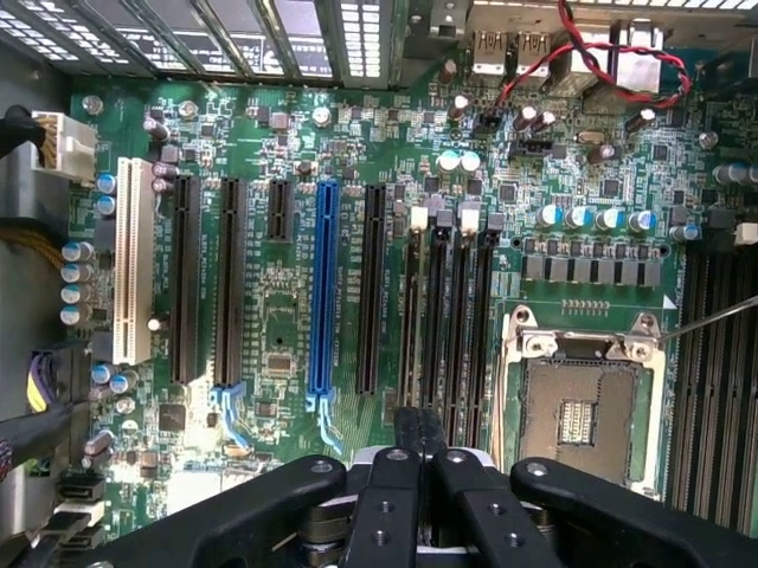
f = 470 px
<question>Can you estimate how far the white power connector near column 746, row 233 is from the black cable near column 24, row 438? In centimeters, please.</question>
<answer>~26.9 centimetres</answer>
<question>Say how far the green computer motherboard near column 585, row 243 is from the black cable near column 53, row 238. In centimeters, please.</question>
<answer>~22.9 centimetres</answer>
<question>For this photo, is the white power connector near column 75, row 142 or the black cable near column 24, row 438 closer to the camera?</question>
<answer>The black cable</answer>
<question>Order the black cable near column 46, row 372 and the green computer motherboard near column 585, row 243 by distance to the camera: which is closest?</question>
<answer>The black cable</answer>
